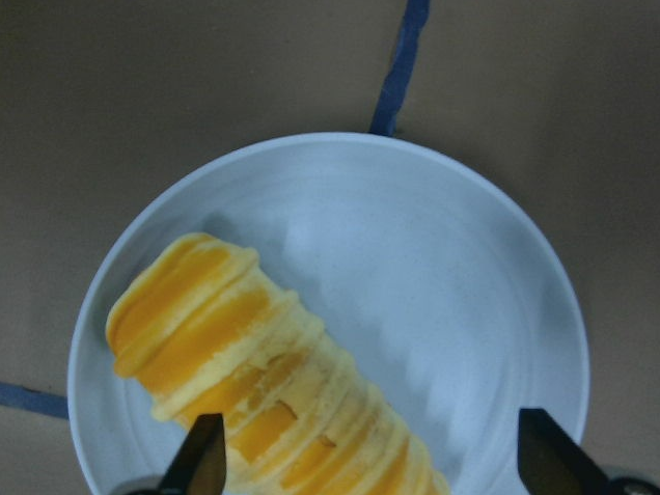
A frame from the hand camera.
Operator: Assess if the spot at <527, 177> is at a larger distance from the camera than the spot at <348, 464>.
Robot: yes
Operator: In this picture, how far from the camera is the spot at <119, 383>? [centimeters]
Robot: 19.7 cm.
Operator: Give the depth of the spot at <200, 24> relative to the camera. [centimeters]
Robot: The depth is 18.7 cm.
Operator: Is the spot at <93, 38> less than 40 cm away from where the picture was taken?
Robot: yes
